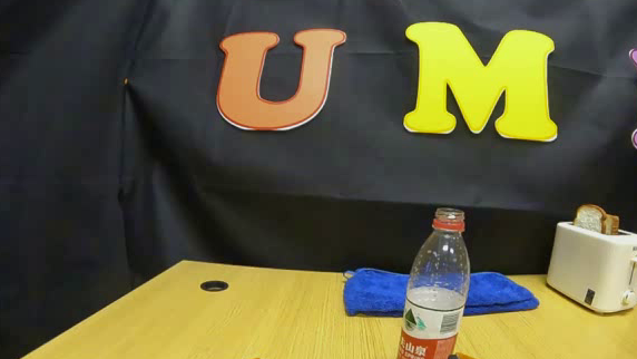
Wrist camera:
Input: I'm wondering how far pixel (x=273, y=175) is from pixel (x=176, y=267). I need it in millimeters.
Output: 314 mm
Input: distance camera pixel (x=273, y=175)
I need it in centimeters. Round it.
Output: 74 cm
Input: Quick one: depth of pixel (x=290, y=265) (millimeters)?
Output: 751 mm
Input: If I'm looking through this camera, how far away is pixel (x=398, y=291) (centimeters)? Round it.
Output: 56 cm
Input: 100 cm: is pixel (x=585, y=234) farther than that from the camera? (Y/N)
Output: N
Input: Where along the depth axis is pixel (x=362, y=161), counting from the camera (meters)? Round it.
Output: 0.70 m
